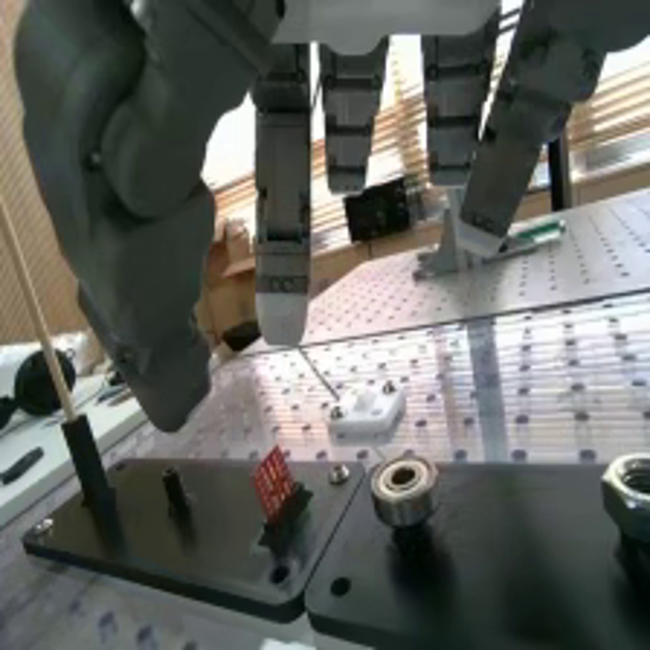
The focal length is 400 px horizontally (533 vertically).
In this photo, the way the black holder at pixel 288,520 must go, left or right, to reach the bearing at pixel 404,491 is right.
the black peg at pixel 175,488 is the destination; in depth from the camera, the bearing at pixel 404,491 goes farther
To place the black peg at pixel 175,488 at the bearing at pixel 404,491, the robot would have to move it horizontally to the right in the image.
